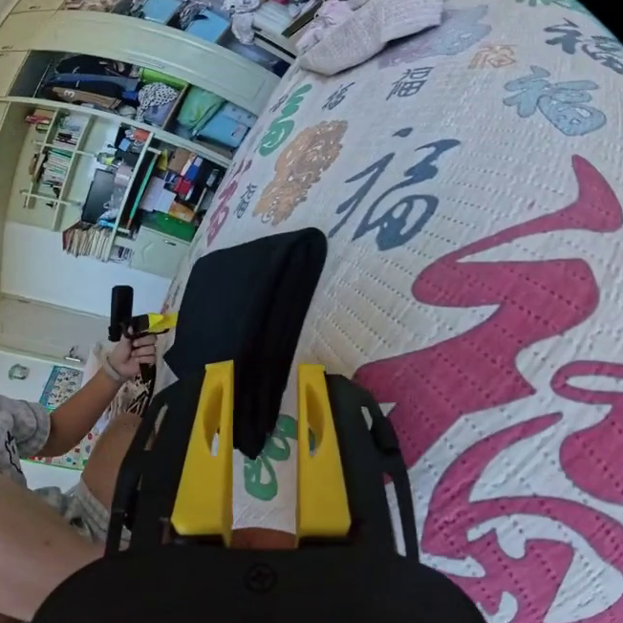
**Question:** Guess how far the spot at pixel 480,264 is from the lens.
**Answer:** Around 11.1 cm

**Question:** Is the spot at pixel 479,382 located more distant from the camera compared to the spot at pixel 245,397? Yes or no?
**Answer:** No

**Question:** Okay, the spot at pixel 421,319 versus the spot at pixel 478,459: which one's closer to the camera?
**Answer:** The spot at pixel 478,459

**Question:** I'd like the distance from the camera to the spot at pixel 301,211.
**Answer:** Around 25.6 cm

**Question:** Estimate depth: the spot at pixel 430,582.
**Answer:** Around 3.4 cm

**Question:** Calculate the distance from the spot at pixel 430,582 to the spot at pixel 301,211.
**Answer:** Around 27.0 cm

